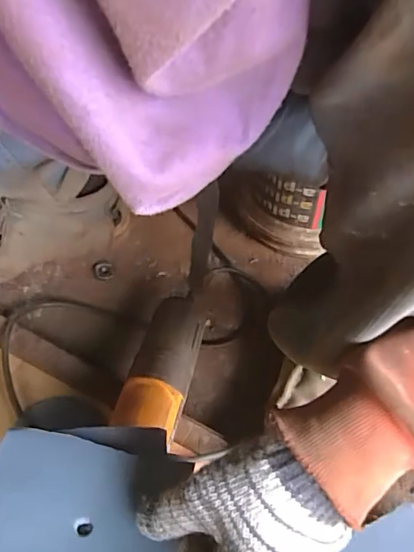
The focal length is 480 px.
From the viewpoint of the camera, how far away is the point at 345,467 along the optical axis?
23.2cm

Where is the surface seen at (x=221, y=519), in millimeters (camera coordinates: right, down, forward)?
(8, 137, 248)

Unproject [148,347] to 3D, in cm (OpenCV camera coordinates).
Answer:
(-5.7, 7.2, 45.4)

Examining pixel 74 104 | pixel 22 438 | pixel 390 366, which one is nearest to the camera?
pixel 74 104

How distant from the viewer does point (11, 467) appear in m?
0.320

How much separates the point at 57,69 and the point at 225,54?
5.0 cm

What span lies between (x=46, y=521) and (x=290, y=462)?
0.594 feet

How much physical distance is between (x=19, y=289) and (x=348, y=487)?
48.4cm

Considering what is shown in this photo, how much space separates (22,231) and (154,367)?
0.754 feet

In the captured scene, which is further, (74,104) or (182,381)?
(182,381)

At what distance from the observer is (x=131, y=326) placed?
0.568 meters

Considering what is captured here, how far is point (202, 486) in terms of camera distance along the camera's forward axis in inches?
10.16

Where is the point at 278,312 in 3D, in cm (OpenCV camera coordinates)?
(6.3, 3.6, 42.5)

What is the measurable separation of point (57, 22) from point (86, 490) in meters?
0.281

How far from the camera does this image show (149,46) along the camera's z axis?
0.486 feet

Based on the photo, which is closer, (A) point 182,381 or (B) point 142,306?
(A) point 182,381

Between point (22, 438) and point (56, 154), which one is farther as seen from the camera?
point (22, 438)

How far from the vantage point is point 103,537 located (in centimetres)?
29.6

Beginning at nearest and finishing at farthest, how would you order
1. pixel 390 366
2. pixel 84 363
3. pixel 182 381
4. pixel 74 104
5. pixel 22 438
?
pixel 74 104 < pixel 390 366 < pixel 22 438 < pixel 182 381 < pixel 84 363

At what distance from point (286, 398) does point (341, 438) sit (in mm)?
212

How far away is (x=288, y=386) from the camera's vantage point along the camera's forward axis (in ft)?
1.455

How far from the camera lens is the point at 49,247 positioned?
22.35 inches

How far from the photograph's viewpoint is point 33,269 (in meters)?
0.613
